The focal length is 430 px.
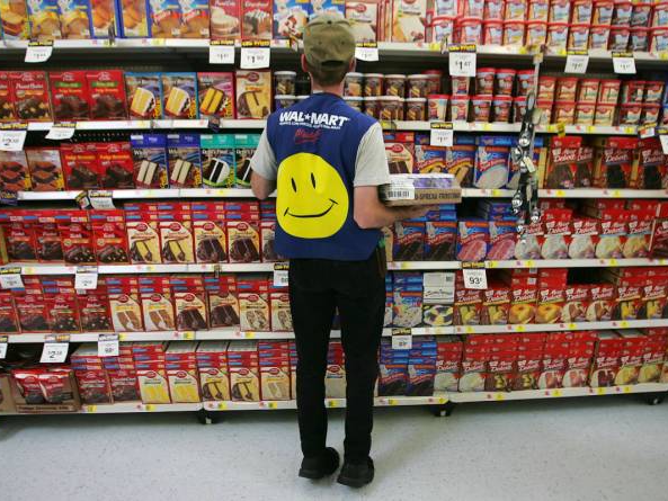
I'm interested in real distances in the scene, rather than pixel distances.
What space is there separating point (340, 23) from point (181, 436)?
222cm

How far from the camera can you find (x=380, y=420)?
2.54 metres

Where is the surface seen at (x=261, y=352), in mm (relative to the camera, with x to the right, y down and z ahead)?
(-399, 569, 2418)

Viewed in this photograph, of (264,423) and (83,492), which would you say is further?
(264,423)

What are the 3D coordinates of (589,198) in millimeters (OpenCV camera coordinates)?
(1500, -304, 2494)

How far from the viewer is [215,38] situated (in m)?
2.07

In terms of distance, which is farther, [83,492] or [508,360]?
[508,360]

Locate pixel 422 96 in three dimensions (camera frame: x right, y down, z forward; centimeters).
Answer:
(45, -78, 218)

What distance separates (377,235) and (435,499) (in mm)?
1260

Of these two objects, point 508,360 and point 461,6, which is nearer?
point 461,6

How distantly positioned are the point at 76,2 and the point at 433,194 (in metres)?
1.89

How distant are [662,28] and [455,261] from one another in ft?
5.09

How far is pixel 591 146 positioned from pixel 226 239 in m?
2.05

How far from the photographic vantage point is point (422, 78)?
2.15m

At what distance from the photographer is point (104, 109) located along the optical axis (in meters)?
2.16

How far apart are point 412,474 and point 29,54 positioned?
8.83ft

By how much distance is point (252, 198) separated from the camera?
2.36 m

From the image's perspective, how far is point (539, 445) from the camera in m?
2.31

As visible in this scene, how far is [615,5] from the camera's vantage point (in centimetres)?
213

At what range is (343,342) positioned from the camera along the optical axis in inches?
74.8

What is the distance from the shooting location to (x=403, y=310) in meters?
2.37
